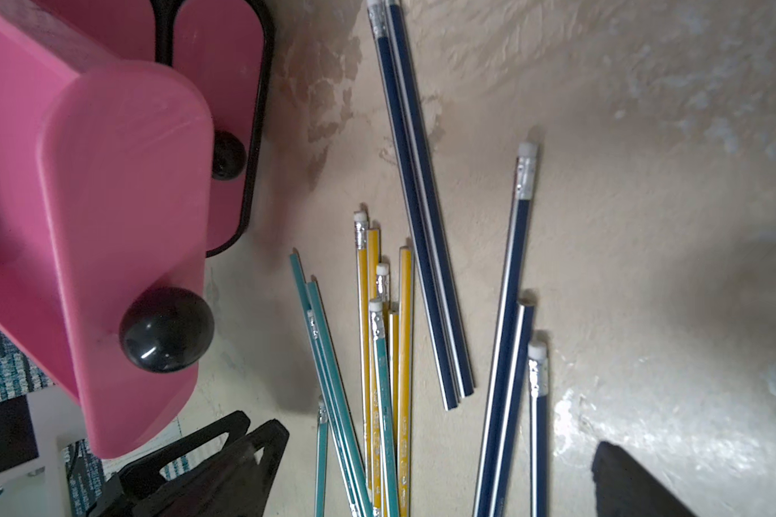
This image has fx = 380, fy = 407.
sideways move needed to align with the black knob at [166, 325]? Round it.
It comes to 4 in left.
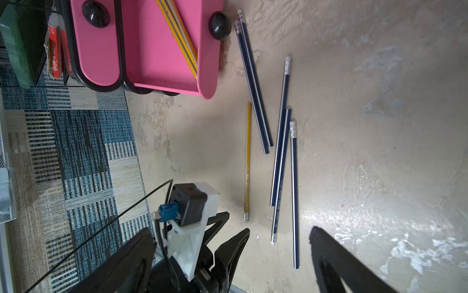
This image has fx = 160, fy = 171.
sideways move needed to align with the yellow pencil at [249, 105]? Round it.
It comes to 1 in right.
